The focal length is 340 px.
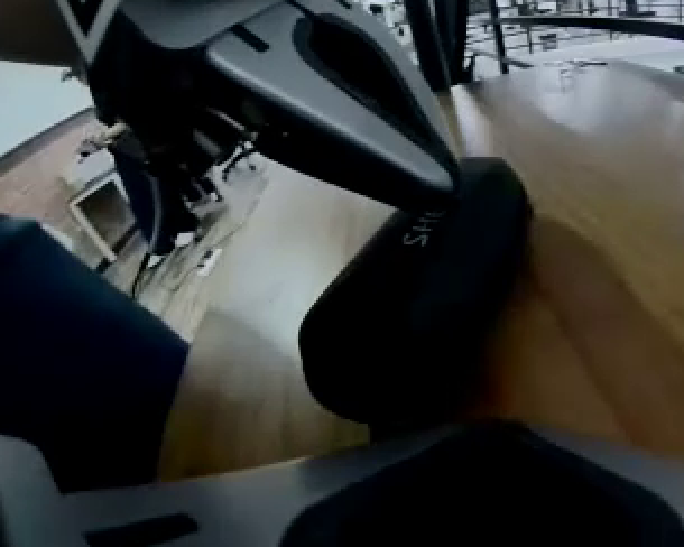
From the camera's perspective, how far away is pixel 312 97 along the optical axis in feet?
0.370

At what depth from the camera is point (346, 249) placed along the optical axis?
25.4cm

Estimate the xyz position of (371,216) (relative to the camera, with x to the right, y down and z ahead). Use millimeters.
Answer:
(22, -46, 279)

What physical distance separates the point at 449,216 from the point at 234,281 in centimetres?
20.6

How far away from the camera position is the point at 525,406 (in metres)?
0.111

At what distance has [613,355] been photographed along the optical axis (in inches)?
4.06

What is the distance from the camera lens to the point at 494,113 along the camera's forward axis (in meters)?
0.366

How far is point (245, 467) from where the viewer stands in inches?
6.10

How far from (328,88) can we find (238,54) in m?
0.032

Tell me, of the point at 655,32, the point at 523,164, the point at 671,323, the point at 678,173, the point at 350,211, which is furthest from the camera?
the point at 655,32

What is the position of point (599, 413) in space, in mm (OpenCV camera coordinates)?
(87, 54, 92)

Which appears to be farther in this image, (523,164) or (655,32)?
(655,32)

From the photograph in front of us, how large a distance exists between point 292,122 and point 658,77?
1.712 feet

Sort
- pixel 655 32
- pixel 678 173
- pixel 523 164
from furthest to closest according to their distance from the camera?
pixel 655 32 → pixel 523 164 → pixel 678 173

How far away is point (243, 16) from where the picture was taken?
0.350 ft

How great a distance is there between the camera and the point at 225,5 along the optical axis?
10.4 centimetres

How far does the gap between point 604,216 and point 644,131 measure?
15.3 cm

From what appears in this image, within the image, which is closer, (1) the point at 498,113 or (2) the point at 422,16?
(1) the point at 498,113

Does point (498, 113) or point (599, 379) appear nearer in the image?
point (599, 379)

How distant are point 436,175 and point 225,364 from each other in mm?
168

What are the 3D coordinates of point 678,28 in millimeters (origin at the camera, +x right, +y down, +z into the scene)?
(510, -432, 284)

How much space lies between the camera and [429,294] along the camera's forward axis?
0.116 m

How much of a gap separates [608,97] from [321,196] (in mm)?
358
